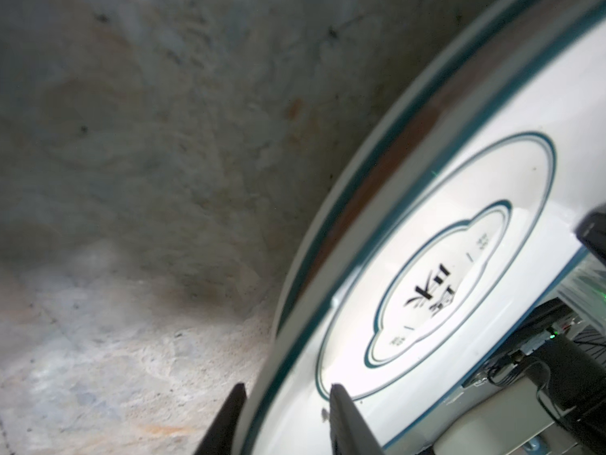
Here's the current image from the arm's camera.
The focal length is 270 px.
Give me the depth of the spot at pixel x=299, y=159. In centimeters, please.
7.8 centimeters
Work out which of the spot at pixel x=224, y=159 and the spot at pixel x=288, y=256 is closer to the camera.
The spot at pixel x=224, y=159
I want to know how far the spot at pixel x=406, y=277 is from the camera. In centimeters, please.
10.4 centimeters
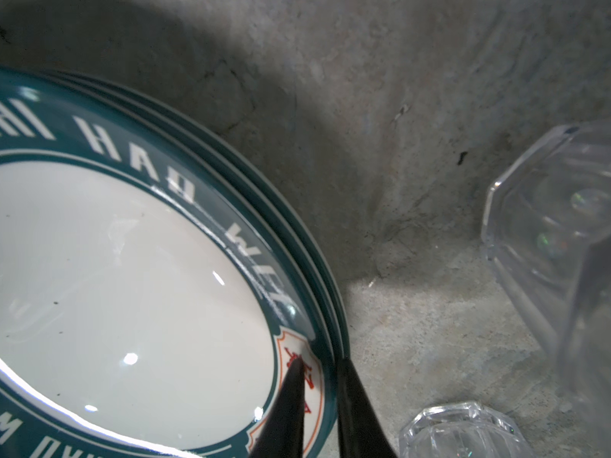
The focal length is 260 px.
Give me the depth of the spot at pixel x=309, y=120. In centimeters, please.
9.2 centimeters
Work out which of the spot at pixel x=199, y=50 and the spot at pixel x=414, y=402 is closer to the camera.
The spot at pixel x=199, y=50
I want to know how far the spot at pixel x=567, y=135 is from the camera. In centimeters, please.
8.0 centimeters
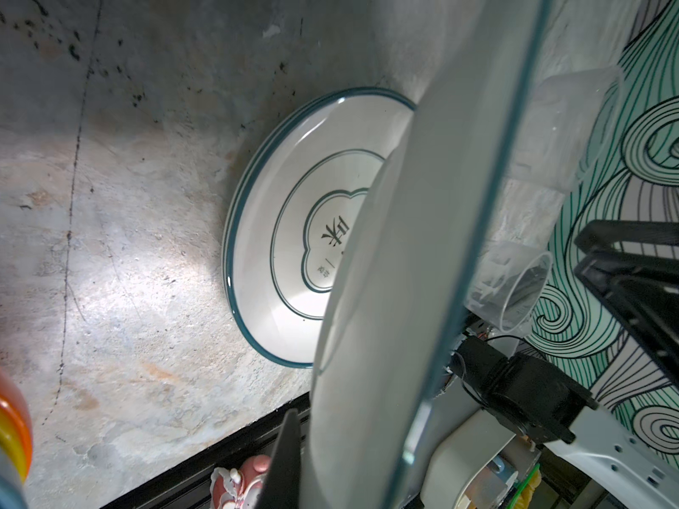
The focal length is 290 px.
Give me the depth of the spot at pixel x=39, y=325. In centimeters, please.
13.2 centimeters
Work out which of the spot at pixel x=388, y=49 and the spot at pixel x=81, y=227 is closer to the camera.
The spot at pixel x=81, y=227
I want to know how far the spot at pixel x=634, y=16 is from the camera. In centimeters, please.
42.5 centimeters
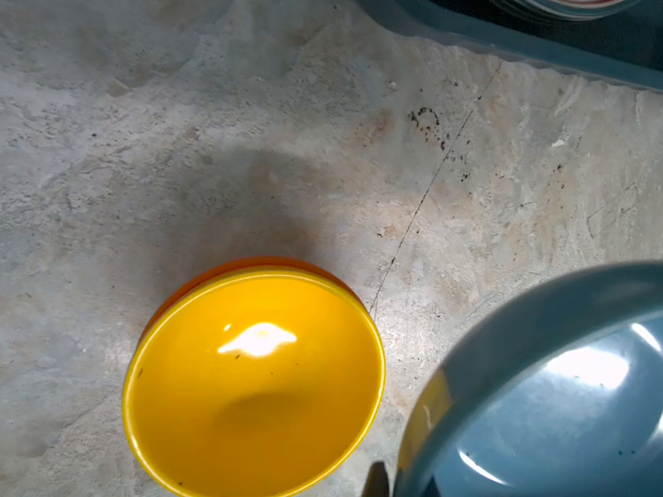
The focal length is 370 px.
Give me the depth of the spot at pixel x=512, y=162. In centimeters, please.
24.7 centimeters
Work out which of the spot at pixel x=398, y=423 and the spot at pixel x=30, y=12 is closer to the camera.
The spot at pixel x=30, y=12
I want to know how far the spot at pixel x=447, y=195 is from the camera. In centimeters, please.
24.3 centimeters
